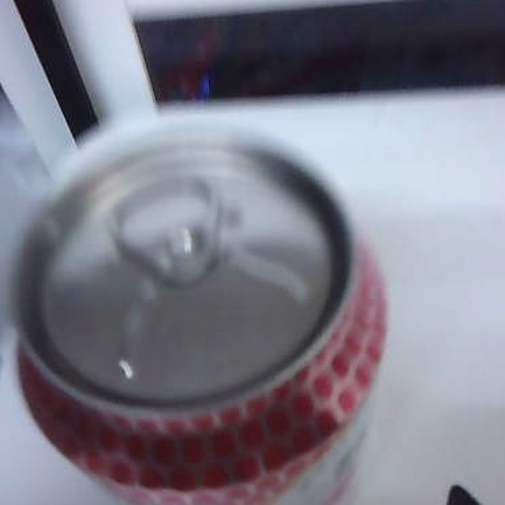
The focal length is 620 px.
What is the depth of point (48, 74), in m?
0.272
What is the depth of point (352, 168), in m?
0.259
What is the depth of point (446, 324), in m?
0.215
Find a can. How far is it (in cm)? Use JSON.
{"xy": [197, 365], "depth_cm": 9.1}
